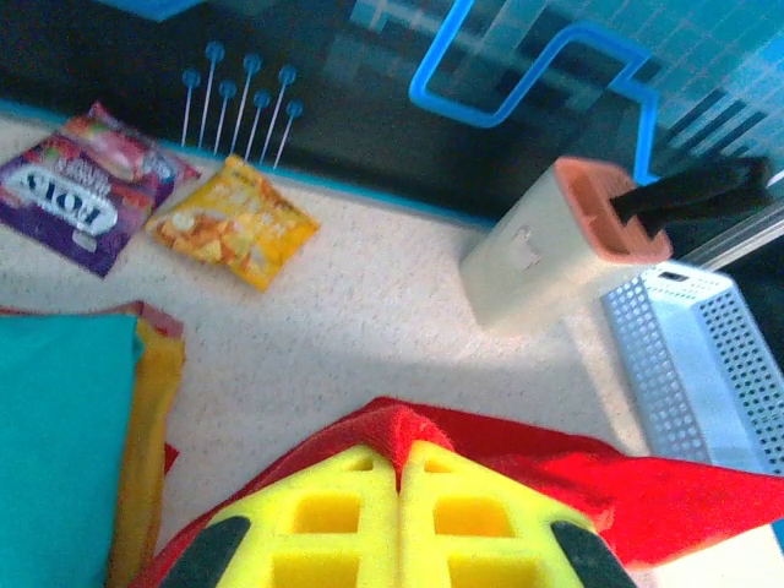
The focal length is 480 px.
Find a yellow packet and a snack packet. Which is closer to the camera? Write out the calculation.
Yellow packet: at (235, 223), depth ≈ 49.6 cm
Snack packet: at (86, 189), depth ≈ 44.6 cm
Compare the depths: 44.6 < 49.6
Answer: snack packet
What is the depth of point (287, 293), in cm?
52.1
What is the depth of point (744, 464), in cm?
71.2
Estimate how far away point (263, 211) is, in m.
0.520
